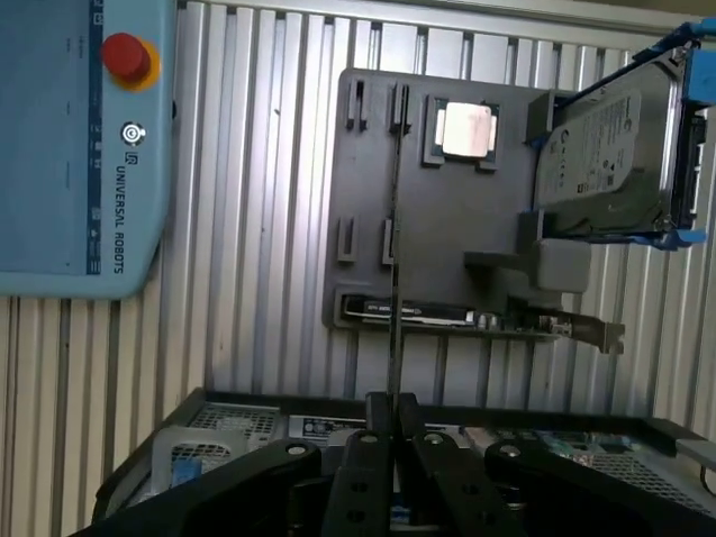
What is the direct line distance between the grey holder tray near (447, 211) and the surface at (532, 472) in centimeters? Digits only. 29.7
What depth would a depth sensor at the camera report for the grey holder tray near (447, 211) in centimeters? Digits only. 37.4
The surface at (520, 164) vs the surface at (660, 242): is the first one nearer the camera? No.
Of the ram near (393, 223) and the surface at (496, 326), which has the smaller depth? surface at (496, 326)
The surface at (532, 472) is it farther from camera than the teach pendant near (66, 144)? No.
